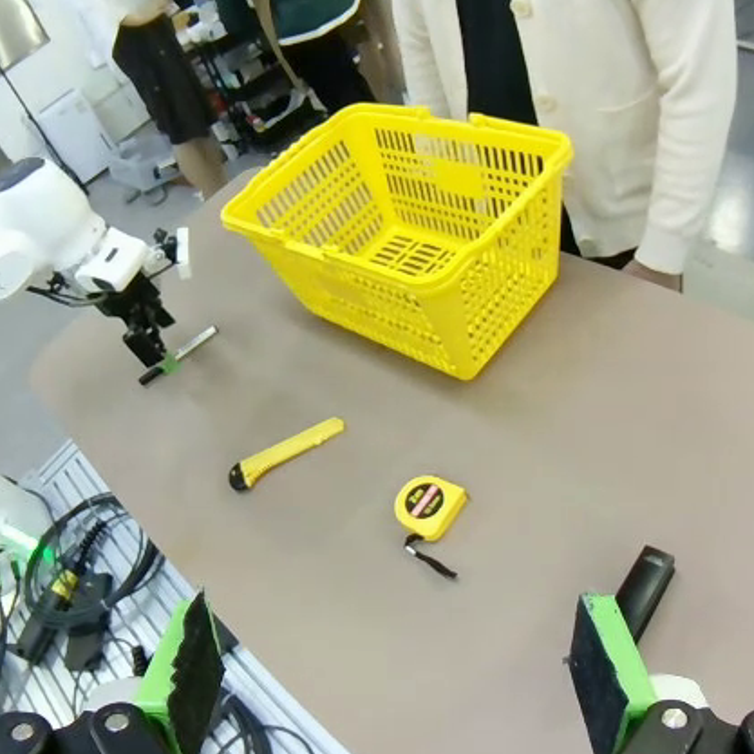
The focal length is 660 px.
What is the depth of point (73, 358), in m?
1.018
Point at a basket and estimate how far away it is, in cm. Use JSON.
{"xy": [409, 223], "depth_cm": 90.7}
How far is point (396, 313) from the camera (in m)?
0.670
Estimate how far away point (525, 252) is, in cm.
65.2
